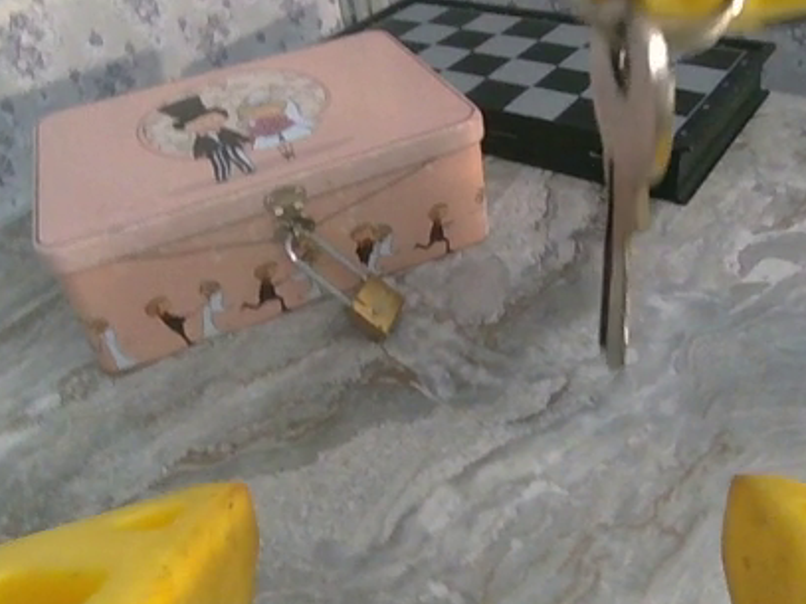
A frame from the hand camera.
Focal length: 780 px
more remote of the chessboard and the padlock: The chessboard.
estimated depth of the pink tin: 40.5 centimeters.
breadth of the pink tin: 23.8 centimeters.
